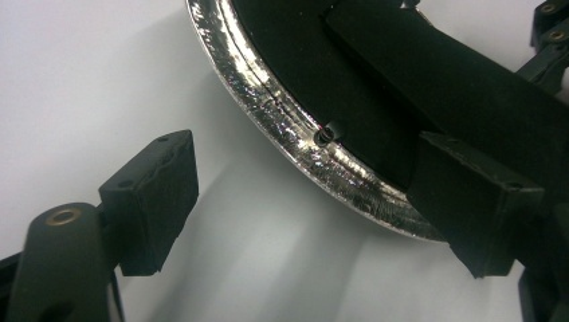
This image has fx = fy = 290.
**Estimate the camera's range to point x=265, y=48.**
About 11.4 centimeters.

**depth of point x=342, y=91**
About 12.5 centimeters.

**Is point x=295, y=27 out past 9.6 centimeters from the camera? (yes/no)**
Yes.

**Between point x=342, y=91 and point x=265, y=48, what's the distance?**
About 3.7 centimeters.

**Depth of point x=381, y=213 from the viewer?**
About 10.8 centimeters.

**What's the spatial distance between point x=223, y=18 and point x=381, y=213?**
About 9.6 centimeters.

